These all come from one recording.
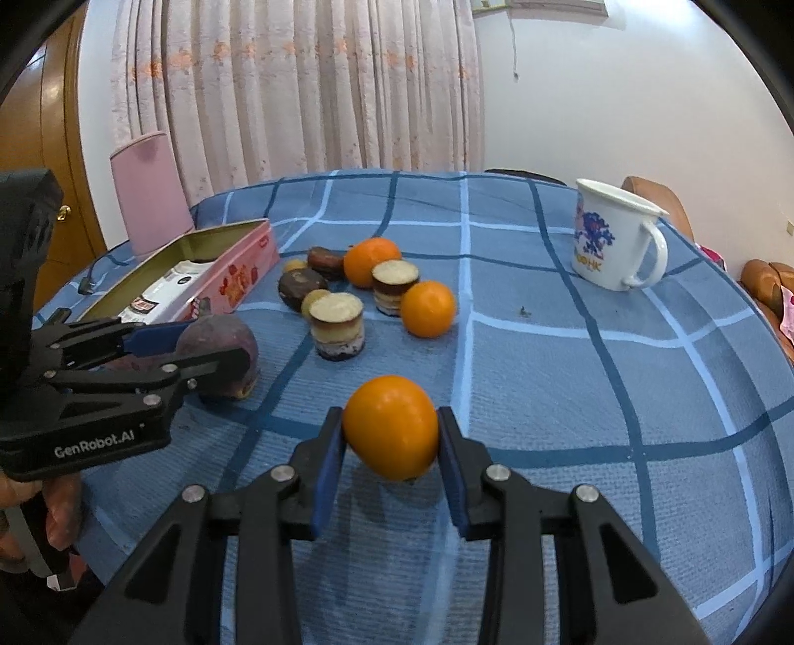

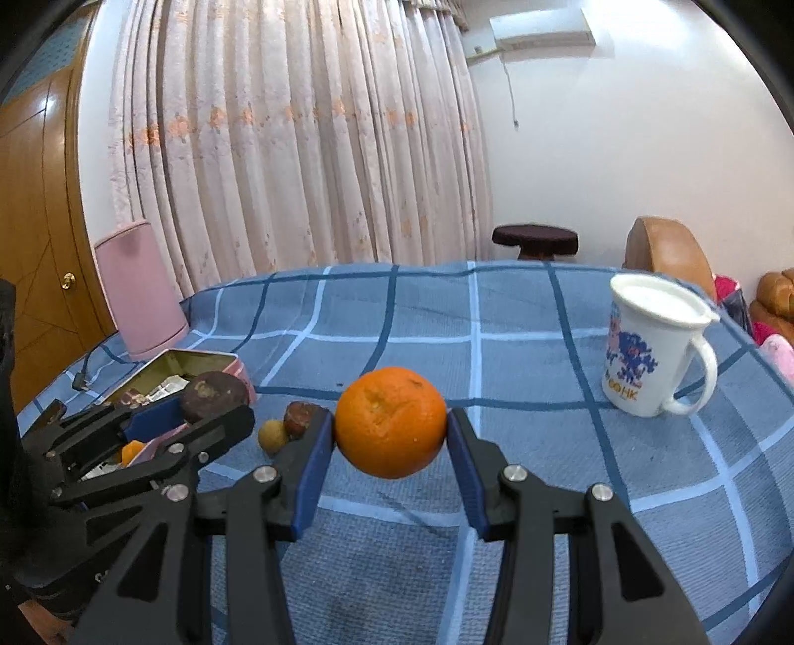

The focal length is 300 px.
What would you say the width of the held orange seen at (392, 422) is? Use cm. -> 4.4
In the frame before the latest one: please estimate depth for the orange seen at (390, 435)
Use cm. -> 9.6
